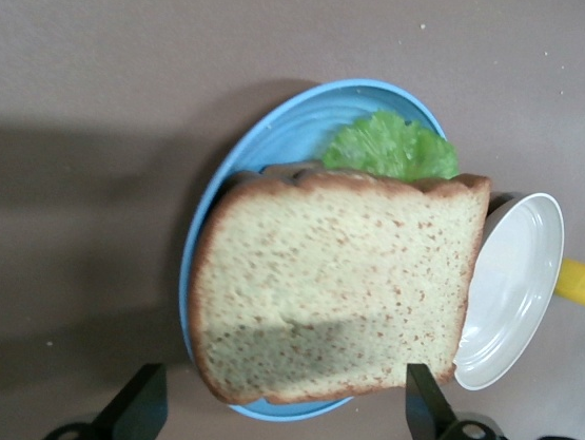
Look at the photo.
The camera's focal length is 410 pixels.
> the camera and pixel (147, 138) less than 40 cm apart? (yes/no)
Yes
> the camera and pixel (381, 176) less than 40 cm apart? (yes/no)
Yes
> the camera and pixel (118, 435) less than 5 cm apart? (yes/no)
No
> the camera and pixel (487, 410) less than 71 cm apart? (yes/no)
Yes
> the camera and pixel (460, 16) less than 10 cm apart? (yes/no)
No
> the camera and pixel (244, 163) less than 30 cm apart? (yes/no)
Yes
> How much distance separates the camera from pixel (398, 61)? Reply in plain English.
It's roughly 25.1 cm from the lens.
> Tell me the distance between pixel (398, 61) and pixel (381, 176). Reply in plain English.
Close to 10.4 cm.
